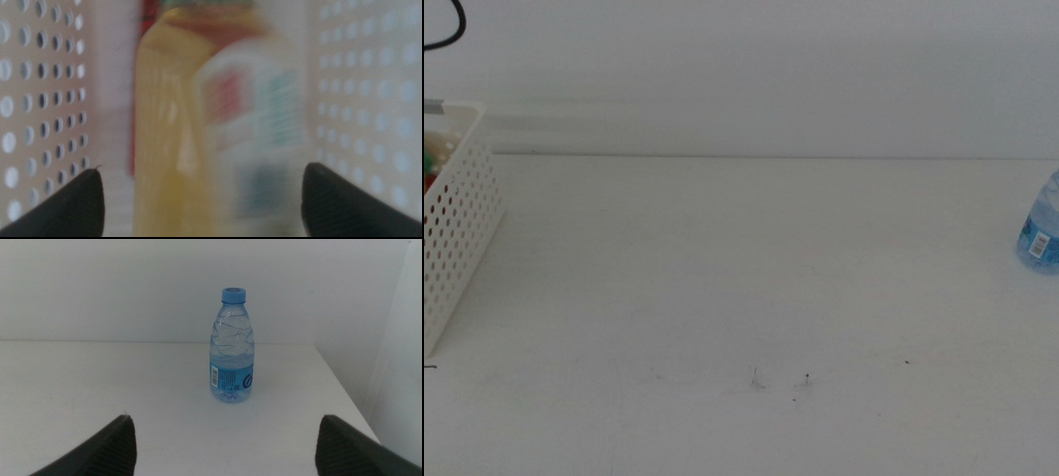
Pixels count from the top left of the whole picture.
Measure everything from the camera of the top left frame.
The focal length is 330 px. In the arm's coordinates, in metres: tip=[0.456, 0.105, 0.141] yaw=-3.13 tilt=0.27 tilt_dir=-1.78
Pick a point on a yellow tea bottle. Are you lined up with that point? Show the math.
Yellow tea bottle: at (198, 114)
Where the gripper would land: (197, 174)
Error right in the picture: about 0.001 m
Error up in the picture: about 0.026 m
Picture right, in the arm's axes = (cos(yaw), sin(yaw)) = (cos(-3.13), sin(-3.13)) = (-1.000, -0.012)
Picture up, in the arm's axes = (-sin(yaw), cos(yaw)) = (0.012, -1.000)
Move = error right * picture right + error up * picture up = 0.001 * (-1.000, -0.012) + 0.026 * (0.012, -1.000) = (-0.001, -0.026) m
New position = tip + move = (0.456, 0.105) + (-0.001, -0.026) = (0.455, 0.079) m
Length of the move = sqrt((-0.001)^2 + (-0.026)^2) = 0.026 m
Lined up (within 0.02 m)? 0.026 >= 0.02, so no
